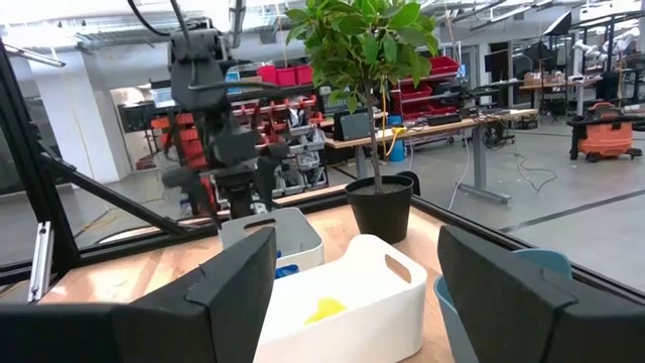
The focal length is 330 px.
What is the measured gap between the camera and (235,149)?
42.9 cm

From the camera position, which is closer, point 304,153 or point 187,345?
point 187,345

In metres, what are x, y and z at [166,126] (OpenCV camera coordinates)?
(-1.268, -0.460, 2.621)

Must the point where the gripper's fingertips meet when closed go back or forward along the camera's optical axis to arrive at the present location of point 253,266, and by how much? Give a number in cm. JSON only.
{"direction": "back", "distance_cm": 2.8}

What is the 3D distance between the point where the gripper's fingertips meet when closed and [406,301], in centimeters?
21.6

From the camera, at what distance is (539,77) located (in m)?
4.556

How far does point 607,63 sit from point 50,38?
7491 millimetres

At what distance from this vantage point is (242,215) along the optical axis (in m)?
0.714

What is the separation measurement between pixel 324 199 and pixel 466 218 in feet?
1.173

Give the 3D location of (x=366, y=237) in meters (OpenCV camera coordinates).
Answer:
(0.055, 0.069, 0.417)

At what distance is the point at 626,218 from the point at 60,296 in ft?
9.857

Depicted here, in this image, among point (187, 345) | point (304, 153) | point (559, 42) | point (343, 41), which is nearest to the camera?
point (187, 345)

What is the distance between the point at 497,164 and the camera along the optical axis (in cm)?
390.5

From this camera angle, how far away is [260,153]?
0.499 metres

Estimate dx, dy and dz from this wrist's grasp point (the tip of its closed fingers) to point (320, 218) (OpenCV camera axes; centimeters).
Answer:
(-1.7, 6.0, 62.3)

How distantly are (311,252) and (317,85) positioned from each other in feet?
0.958

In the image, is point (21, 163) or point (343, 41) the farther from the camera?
point (21, 163)

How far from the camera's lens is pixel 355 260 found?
42.0 cm

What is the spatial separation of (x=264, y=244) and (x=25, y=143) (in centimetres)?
74.1

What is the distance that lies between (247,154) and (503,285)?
0.399m

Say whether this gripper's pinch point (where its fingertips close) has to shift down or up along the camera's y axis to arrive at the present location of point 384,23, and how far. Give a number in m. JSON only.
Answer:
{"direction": "up", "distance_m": 0.238}

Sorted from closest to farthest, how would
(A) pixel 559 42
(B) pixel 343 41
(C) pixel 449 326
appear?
1. (C) pixel 449 326
2. (B) pixel 343 41
3. (A) pixel 559 42

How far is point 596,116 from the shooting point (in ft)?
11.305

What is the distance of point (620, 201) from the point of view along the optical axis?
2.472 meters

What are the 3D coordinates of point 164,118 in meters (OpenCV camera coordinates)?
(-1.285, -0.525, 2.621)

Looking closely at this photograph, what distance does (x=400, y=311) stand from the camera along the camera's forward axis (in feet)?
0.969

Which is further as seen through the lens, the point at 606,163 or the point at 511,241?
the point at 606,163
